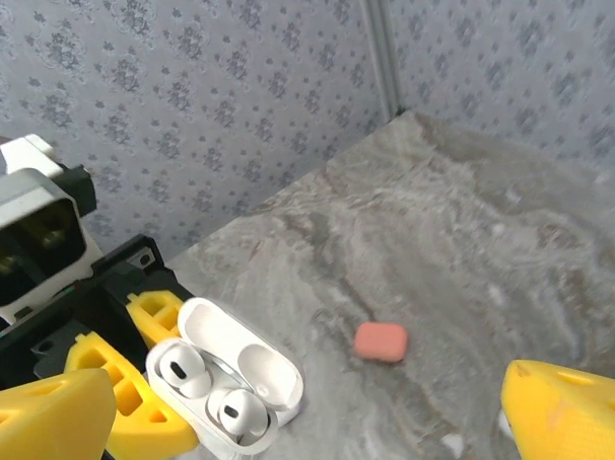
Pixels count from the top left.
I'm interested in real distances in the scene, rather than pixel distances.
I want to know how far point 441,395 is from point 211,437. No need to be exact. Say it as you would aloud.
Three hundred twenty-four millimetres.
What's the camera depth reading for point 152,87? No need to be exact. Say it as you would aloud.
Six hundred forty-three millimetres.
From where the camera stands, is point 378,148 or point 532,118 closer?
Point 532,118.
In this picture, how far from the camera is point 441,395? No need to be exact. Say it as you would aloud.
Four hundred two millimetres.
